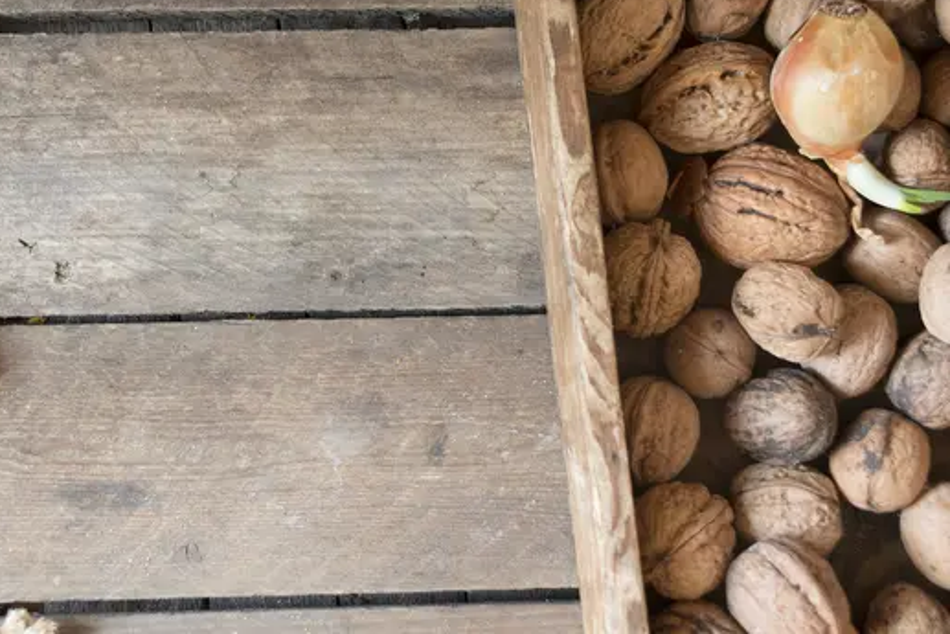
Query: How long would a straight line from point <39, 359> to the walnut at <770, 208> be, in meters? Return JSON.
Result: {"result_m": 0.260}
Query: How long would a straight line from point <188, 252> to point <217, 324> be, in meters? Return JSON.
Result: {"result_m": 0.027}
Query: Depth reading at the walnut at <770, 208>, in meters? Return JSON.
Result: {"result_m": 0.627}
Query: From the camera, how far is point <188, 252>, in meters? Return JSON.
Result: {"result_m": 0.634}
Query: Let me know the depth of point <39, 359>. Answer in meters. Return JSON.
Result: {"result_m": 0.627}
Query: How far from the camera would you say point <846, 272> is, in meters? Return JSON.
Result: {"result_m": 0.653}
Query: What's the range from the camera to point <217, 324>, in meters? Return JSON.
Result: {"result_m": 0.633}
